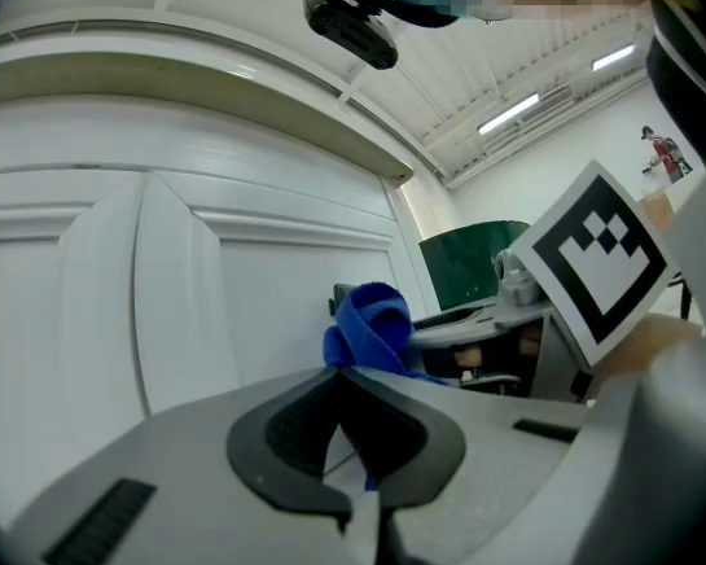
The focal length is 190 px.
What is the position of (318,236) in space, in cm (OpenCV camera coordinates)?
(-3.3, -4.3, 17.8)

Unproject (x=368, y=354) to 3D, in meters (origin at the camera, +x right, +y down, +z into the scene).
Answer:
(0.009, 0.041, 0.107)

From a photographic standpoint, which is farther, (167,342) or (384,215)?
(384,215)

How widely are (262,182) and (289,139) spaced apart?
0.308 feet

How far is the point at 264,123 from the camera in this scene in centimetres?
16.8

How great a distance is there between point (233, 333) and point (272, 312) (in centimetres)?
3.0

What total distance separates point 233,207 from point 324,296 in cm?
10.1

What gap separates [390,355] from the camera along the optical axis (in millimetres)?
106

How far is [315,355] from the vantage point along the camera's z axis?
142 millimetres

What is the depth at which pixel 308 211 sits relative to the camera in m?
0.174

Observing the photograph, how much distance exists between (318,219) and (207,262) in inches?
4.21

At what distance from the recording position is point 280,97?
0.146 meters

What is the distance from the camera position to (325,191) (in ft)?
0.675

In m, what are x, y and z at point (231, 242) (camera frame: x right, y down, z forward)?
(-0.084, -0.027, 0.119)

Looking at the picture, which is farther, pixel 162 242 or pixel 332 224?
pixel 332 224

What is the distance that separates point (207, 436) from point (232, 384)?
0.191 ft

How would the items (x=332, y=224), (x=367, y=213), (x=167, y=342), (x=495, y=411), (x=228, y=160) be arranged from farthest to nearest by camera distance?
(x=367, y=213)
(x=332, y=224)
(x=228, y=160)
(x=167, y=342)
(x=495, y=411)

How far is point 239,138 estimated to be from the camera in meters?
0.143

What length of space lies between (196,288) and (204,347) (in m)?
0.034

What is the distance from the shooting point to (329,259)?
184 mm

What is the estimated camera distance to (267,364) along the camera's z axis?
114 millimetres

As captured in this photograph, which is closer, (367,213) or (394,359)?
(394,359)

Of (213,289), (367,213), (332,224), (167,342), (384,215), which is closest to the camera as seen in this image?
(167,342)
